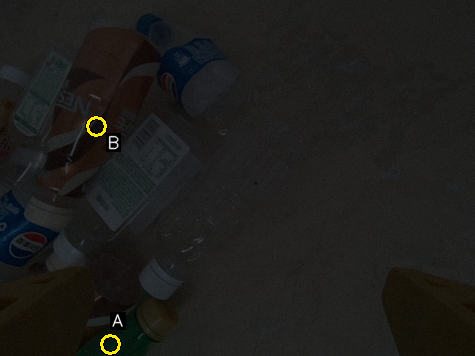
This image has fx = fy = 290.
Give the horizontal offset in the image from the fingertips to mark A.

91 millimeters left.

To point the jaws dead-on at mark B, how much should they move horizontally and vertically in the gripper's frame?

105 millimeters left, then 9 millimeters up.

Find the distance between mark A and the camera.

207 millimeters.

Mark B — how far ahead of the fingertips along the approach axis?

138 millimeters.

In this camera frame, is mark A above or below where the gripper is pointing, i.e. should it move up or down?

Down.

